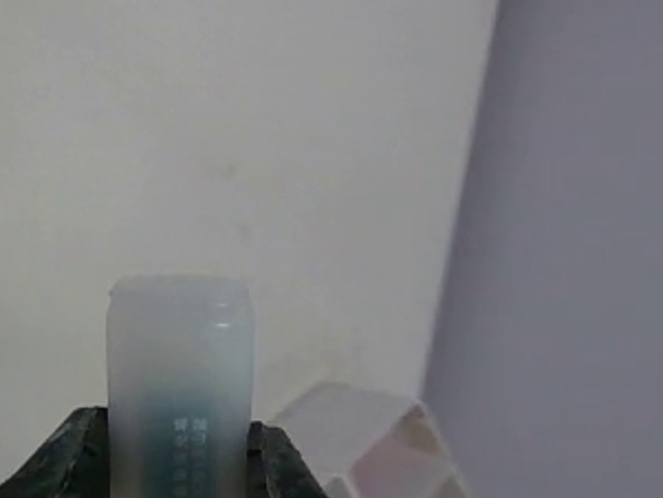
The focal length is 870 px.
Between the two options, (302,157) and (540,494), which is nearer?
(302,157)

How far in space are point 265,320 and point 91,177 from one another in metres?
0.166

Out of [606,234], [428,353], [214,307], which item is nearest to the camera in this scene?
[214,307]

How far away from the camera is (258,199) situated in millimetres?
513

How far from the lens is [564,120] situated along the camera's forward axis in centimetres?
76.0

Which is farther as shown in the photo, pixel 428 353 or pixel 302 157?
pixel 428 353

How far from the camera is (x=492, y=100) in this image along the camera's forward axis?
0.795 m

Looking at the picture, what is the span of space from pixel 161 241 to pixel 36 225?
8.2 cm

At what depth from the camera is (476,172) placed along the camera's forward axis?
0.789 meters

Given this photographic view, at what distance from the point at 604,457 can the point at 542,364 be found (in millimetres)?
87

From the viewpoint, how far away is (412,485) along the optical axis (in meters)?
0.541

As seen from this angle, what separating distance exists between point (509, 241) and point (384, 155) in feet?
0.598

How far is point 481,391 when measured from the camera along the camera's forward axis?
0.746 metres

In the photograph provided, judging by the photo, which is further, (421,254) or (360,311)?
(421,254)

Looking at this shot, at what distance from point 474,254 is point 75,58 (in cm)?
46.0

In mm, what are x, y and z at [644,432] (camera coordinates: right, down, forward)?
(235, 140, 678)

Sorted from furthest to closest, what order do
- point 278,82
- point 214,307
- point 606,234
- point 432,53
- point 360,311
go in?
1. point 606,234
2. point 432,53
3. point 360,311
4. point 278,82
5. point 214,307

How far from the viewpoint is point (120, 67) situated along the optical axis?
1.361ft

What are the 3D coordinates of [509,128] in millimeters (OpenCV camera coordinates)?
(150, -101, 782)

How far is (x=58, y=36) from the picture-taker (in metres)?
0.382

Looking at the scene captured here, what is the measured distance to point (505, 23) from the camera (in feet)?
2.634

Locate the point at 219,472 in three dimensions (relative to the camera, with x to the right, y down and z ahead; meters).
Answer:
(-0.019, 0.038, 0.143)

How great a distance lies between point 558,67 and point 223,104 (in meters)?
0.388
